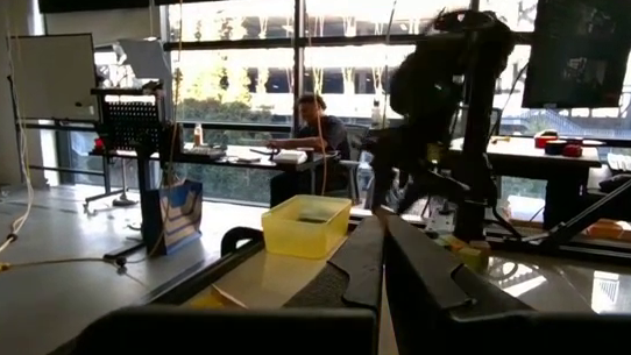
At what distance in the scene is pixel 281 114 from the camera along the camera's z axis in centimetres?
332.1

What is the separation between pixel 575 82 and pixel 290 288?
3.161 ft

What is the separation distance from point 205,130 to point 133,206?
3.688 ft

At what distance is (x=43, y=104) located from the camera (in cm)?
374.6

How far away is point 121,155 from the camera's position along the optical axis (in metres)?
2.512

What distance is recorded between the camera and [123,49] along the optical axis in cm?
336.4

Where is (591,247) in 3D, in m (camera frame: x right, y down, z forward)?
(0.514, 0.130, 0.668)

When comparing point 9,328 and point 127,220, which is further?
point 127,220

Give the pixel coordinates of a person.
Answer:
[316,132]

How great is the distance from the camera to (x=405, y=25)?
9.331ft

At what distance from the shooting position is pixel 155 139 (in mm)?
2375

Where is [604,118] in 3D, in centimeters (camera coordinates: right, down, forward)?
(213.2, -43.7, 262.1)

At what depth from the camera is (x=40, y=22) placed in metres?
4.079

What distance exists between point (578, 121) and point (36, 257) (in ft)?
13.333

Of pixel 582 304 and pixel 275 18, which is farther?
pixel 275 18

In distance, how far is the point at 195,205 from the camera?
3151mm

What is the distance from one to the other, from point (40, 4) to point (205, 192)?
2.701 meters

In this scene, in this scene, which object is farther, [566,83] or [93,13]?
[93,13]
